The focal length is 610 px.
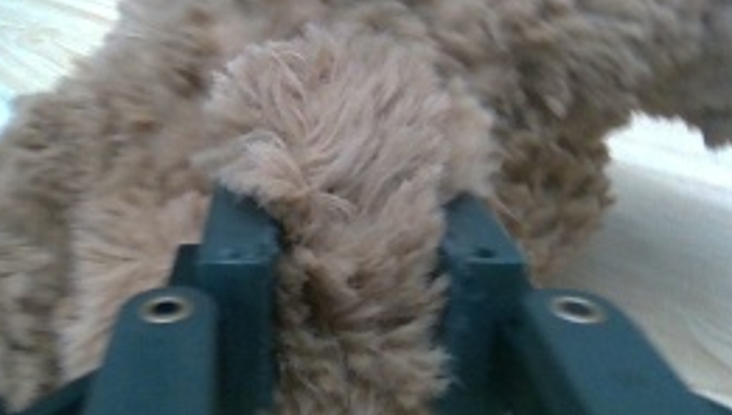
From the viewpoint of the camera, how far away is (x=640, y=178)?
22.1 cm

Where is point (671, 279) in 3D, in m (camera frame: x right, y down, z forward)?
(0.088, 0.021, 0.194)

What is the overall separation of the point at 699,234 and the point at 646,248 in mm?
16

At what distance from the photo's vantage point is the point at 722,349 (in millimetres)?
178

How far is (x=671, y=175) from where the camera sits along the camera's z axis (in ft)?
0.721

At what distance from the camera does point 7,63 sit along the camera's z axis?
376 mm

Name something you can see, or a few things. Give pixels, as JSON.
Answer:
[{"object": "bear", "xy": [349, 147]}]

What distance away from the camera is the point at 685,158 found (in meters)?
0.223

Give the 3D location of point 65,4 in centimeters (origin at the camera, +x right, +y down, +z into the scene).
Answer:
(-22.3, -15.1, 41.9)

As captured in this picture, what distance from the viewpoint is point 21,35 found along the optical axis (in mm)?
401

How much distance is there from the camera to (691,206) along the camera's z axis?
0.210m

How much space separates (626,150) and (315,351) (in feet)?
0.589

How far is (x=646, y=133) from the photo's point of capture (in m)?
0.235
